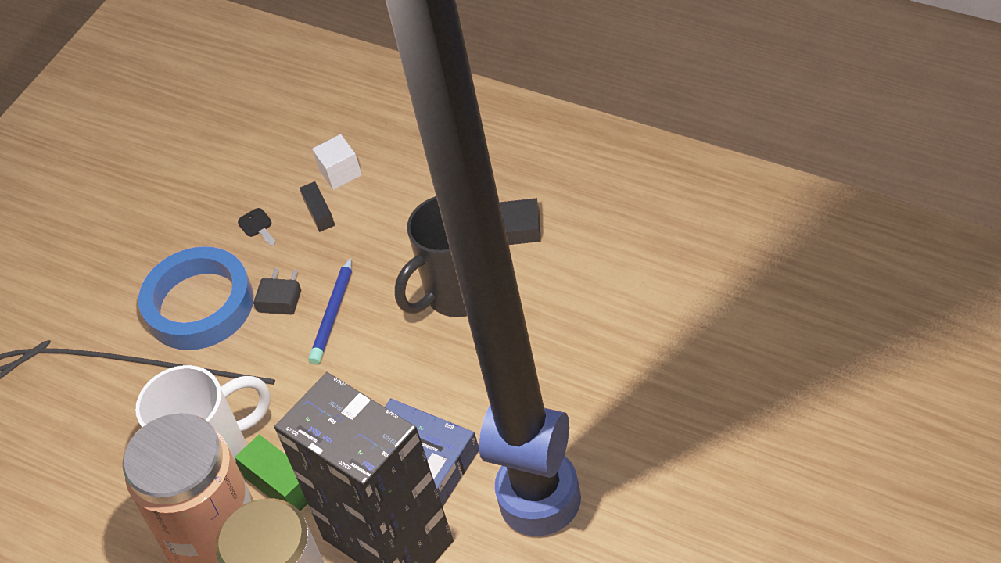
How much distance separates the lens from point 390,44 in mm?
2854

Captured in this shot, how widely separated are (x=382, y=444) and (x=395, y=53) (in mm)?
628

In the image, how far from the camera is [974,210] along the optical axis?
2478 millimetres

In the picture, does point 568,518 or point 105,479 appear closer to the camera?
point 568,518

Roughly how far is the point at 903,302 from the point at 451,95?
62.5cm

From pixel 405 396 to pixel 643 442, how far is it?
219 mm

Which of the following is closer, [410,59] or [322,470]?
[410,59]

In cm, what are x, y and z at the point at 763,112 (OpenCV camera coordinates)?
(38.7, -24.9, 264.8)

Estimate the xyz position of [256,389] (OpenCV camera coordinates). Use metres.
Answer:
(-0.209, 0.092, 1.545)

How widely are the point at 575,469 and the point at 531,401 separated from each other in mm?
141

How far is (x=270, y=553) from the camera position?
138.6cm

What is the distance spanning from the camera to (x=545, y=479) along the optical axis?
4.756 feet

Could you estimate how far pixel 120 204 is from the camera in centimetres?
179.3

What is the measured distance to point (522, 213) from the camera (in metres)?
1.683

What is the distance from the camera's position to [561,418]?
1415mm

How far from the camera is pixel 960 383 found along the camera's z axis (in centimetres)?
152.0
